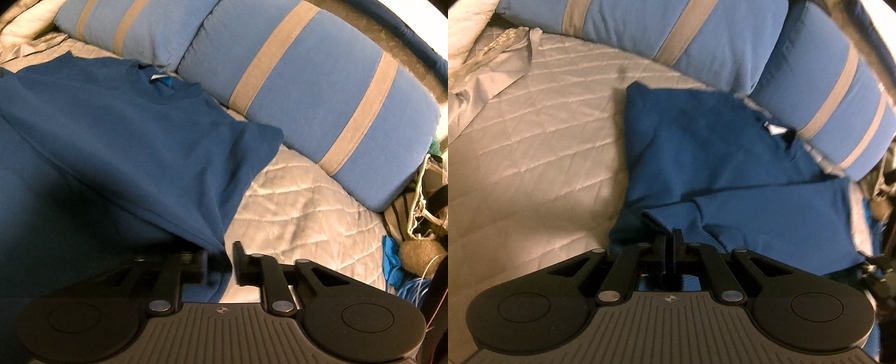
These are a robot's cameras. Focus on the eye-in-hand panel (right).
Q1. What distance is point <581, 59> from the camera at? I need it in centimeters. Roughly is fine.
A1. 28cm

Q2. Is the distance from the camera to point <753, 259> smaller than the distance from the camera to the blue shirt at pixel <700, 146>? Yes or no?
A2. Yes

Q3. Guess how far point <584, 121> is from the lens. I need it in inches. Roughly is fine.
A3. 9in

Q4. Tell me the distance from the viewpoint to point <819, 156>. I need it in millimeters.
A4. 477mm

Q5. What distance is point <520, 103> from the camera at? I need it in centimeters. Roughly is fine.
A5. 20cm

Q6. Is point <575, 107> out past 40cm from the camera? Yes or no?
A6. No

